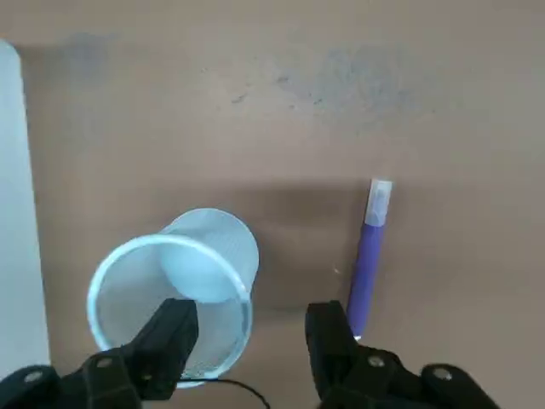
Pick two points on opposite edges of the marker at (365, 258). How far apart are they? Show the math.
Real span ~ 1.7 cm
Endpoints: (357, 257), (378, 261)
Span in the image = sqrt((378 - 357)**2 + (261 - 257)**2) = 21 px
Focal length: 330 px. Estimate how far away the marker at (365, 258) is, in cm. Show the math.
Distance from the camera = focal length * real span / span in the image = 330 * 1.7 / 21 = 26.7 cm
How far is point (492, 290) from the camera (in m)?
0.269
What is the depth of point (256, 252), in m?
0.263
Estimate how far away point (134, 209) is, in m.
0.266
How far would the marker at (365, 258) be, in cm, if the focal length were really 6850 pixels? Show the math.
Distance from the camera = focal length * real span / span in the image = 6850 * 1.7 / 21 = 554.5 cm
